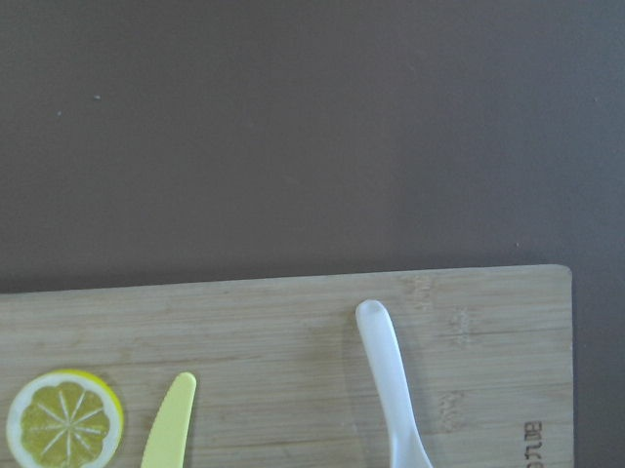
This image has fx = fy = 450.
distance from camera to the point at column 528, row 356? -> 248 mm
camera to the point at column 352, row 299 distance pls -> 243 mm
What's the range from the camera to the point at column 417, row 84? -> 257 mm
Determine whether the point at column 420, row 240 is located at a distance greater than 180 mm from the camera. -> yes
Can you tell if the point at column 572, row 340 is more than 530 mm away from the camera? -> no
From where this photo was taken, how far away is the point at column 246, row 72? -> 252 mm
